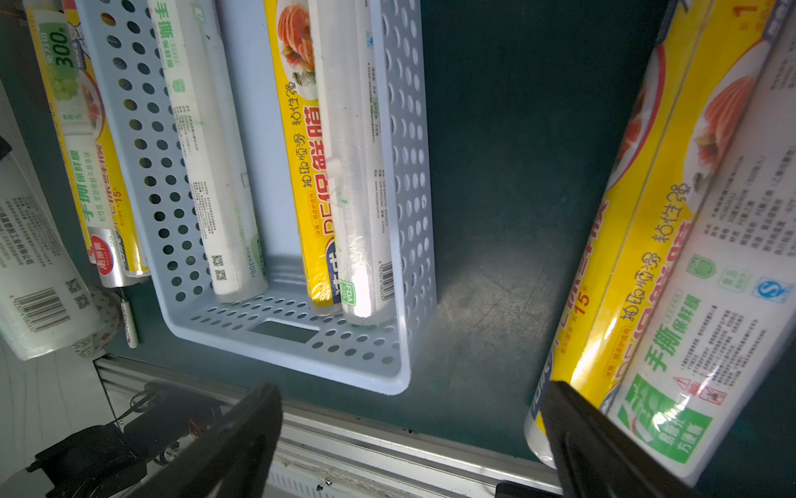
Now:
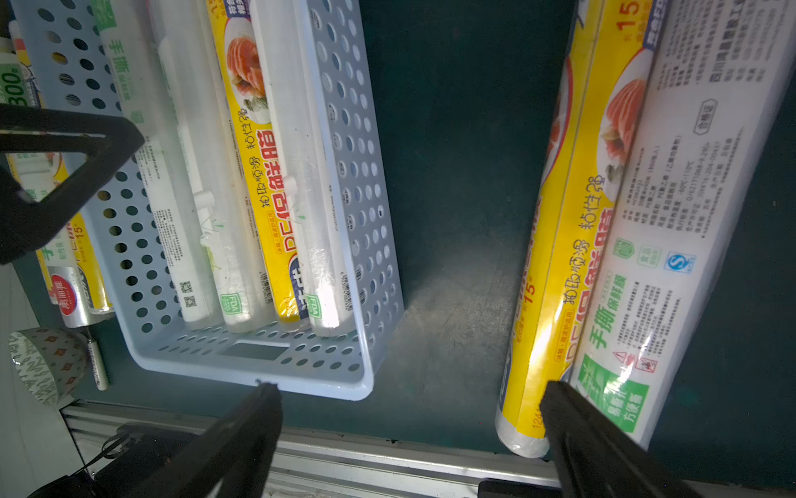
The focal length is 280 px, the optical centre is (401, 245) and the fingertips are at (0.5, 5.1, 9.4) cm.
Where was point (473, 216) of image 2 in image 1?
[522, 215]
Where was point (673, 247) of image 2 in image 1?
[767, 273]
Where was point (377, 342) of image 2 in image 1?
[413, 337]
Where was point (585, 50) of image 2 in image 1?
[686, 38]
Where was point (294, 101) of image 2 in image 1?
[346, 78]
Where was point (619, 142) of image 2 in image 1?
[713, 148]
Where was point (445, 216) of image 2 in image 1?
[490, 212]
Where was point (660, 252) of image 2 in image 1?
[749, 276]
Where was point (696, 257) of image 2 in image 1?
[793, 286]
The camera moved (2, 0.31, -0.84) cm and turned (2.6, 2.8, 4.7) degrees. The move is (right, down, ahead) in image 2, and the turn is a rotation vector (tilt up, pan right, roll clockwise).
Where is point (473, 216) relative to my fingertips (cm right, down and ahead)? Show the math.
Same point in image 1: (522, 215)
Lens distortion: small
Corrected for the turn = (522, 215) rotated by (-2.6, -2.8, -4.7) degrees = (503, 219)
Disparity in x = 503 - 473 = 30 px
Pixels from centre = 503 - 401 = 102 px
Depth = (focal length × move right - pixels from centre × move ahead) / disparity = (280 × 2 - 102 × (-0.84)) / 30 = (560 - (-85.68)) / 30 = 645.68 / 30 = 21.5 cm
Right of the camera = (x - centre x) × depth / focal length = (473 - 401) × 21.5 / 280 = 5.5 cm
Down from the camera = (y - centre y) × depth / focal length = (216 - 245) × 21.5 / 280 = -2.2 cm
Offset = (right, down, depth) - fingertips = (5.5, -2.2, 21.5) - (0.5, 5.1, 9.4) = (5.0, -7.3, 12.1) cm
Would closing now pinch that exact spot? no
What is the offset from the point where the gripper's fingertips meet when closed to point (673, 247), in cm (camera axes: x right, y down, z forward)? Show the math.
Same point in image 1: (767, 273)
Lens distortion: small
Corrected for the turn = (767, 273) rotated by (-2.6, -2.8, -4.7) degrees = (735, 256)
Disparity in x = 735 - 673 = 62 px
Pixels from centre = 735 - 401 = 334 px
Depth = (focal length × move right - pixels from centre × move ahead) / disparity = (280 × 2 - 334 × (-0.84)) / 62 = (560 - (-280.56)) / 62 = 840.56 / 62 = 13.6 cm
Right of the camera = (x - centre x) × depth / focal length = (673 - 401) × 13.6 / 280 = 13.2 cm
Down from the camera = (y - centre y) × depth / focal length = (247 - 245) × 13.6 / 280 = 0.1 cm
Offset = (right, down, depth) - fingertips = (13.2, 0.1, 13.6) - (0.5, 5.1, 9.4) = (12.7, -5.0, 4.2) cm
Would closing now pinch that exact spot? no
